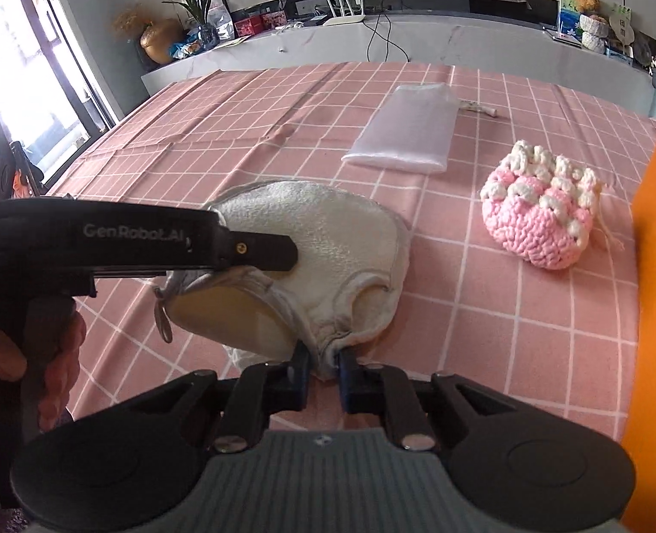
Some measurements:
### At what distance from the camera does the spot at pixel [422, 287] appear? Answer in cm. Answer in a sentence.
The distance from the camera to the spot at pixel [422, 287] is 18.5 centimeters.

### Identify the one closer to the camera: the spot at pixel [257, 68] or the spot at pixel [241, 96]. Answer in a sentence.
In the comparison between the spot at pixel [257, 68] and the spot at pixel [241, 96], the closer to the camera is the spot at pixel [241, 96].

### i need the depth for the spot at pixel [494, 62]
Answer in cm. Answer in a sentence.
The spot at pixel [494, 62] lies at roughly 101.9 centimeters from the camera.

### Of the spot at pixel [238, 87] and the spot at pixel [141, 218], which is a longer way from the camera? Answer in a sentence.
Of the two, the spot at pixel [238, 87] and the spot at pixel [141, 218], the farther is the spot at pixel [238, 87].

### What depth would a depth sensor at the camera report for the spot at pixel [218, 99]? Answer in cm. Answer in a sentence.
The spot at pixel [218, 99] sits 47.9 centimeters from the camera.

